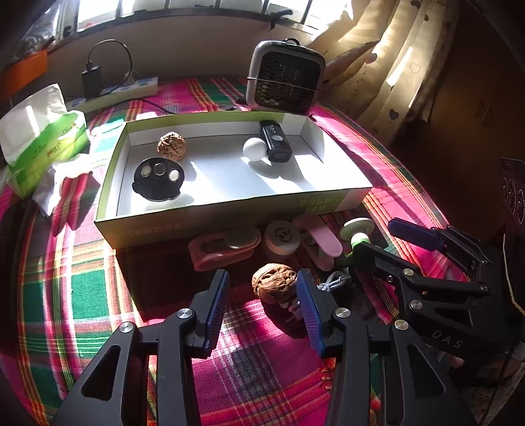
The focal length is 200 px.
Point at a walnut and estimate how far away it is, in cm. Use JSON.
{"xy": [274, 281], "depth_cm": 11.8}
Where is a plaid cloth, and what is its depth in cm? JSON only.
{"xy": [278, 361], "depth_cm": 10.8}
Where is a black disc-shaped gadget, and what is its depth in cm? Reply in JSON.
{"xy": [157, 178], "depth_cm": 15.2}
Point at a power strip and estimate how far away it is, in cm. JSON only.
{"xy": [143, 87], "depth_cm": 28.3}
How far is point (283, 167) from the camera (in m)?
0.221
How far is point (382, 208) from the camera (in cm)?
22.4
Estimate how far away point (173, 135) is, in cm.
17.5
